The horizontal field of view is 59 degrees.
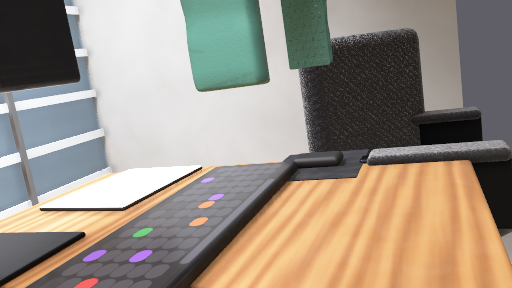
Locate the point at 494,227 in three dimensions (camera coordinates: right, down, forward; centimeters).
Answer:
(33.0, 11.5, 63.0)

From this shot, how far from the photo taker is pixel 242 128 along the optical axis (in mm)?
2568

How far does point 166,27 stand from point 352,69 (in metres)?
1.522

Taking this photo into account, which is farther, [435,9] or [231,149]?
[231,149]

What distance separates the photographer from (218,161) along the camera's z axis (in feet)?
8.743

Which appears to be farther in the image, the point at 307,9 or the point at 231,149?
the point at 231,149

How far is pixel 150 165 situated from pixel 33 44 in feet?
6.468

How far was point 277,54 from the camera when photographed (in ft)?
7.903

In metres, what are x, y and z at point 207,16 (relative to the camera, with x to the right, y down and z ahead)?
(-0.015, -0.041, 0.145)

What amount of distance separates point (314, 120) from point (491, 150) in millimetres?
512

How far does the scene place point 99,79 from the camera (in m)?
2.819

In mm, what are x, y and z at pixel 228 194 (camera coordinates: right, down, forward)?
(-54, 99, 894)

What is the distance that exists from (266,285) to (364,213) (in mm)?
261

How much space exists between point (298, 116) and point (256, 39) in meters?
2.314

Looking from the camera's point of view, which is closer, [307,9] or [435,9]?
[307,9]

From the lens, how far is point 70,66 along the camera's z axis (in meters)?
0.988

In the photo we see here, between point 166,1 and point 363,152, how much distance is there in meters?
1.786

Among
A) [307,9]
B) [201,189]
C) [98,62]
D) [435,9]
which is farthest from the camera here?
[98,62]

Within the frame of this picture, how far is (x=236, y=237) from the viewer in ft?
2.412

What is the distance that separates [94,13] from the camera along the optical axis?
8.952ft

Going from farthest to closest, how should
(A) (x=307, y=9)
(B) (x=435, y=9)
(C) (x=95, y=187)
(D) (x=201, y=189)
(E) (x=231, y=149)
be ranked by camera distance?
(E) (x=231, y=149) → (B) (x=435, y=9) → (C) (x=95, y=187) → (D) (x=201, y=189) → (A) (x=307, y=9)

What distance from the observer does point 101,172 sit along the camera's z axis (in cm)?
283.0

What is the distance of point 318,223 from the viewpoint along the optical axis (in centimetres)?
74.1
